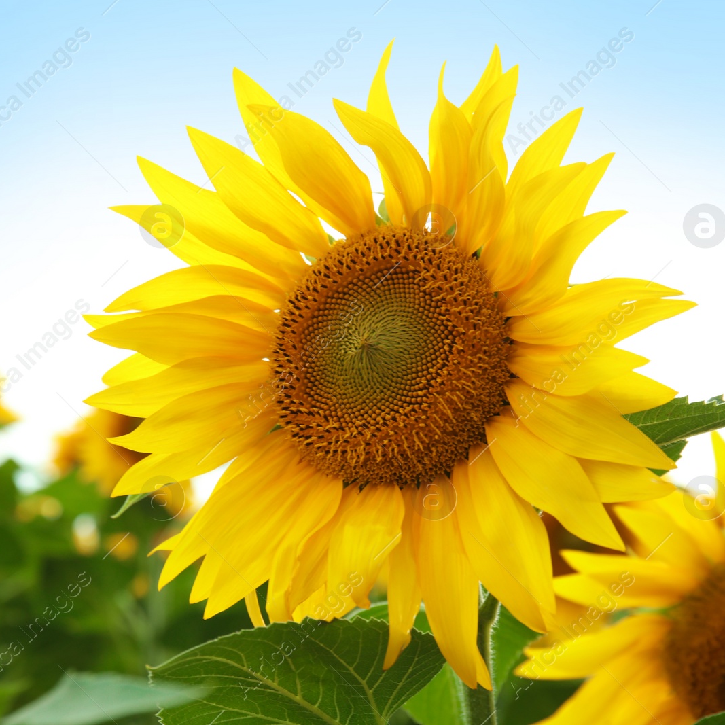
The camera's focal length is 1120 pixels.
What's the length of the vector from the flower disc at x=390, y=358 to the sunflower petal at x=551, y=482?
Approximately 0.089 meters.
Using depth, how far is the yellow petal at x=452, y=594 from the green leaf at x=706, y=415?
Approximately 0.106 meters.
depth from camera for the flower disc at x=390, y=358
Approximately 0.449 meters.
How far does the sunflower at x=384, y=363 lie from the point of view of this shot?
Approximately 0.450 meters.
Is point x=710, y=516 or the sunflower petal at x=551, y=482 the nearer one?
The sunflower petal at x=551, y=482.
